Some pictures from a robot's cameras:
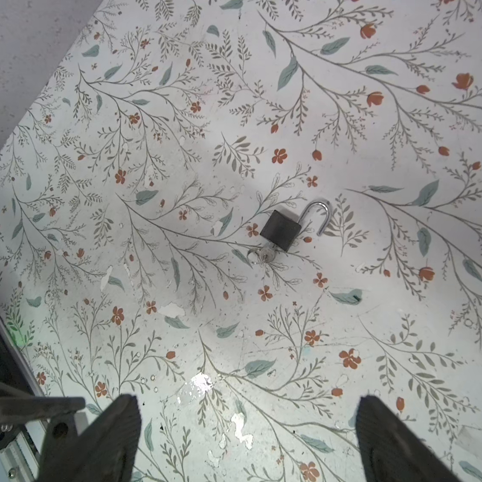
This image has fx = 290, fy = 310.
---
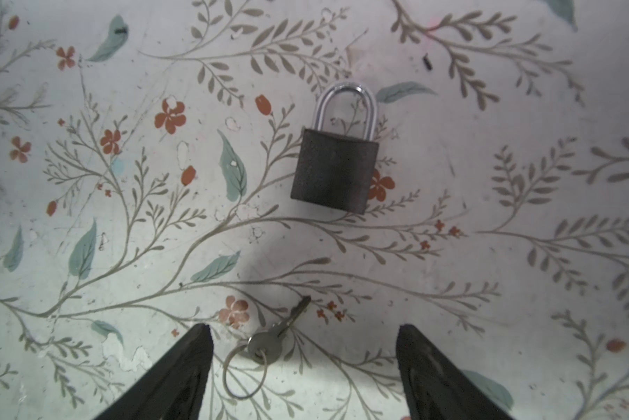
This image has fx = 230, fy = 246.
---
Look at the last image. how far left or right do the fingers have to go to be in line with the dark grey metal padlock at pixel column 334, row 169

Right: 0.013 meters

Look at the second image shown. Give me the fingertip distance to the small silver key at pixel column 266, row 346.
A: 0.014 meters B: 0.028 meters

B

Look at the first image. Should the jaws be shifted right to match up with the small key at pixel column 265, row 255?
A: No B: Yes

B

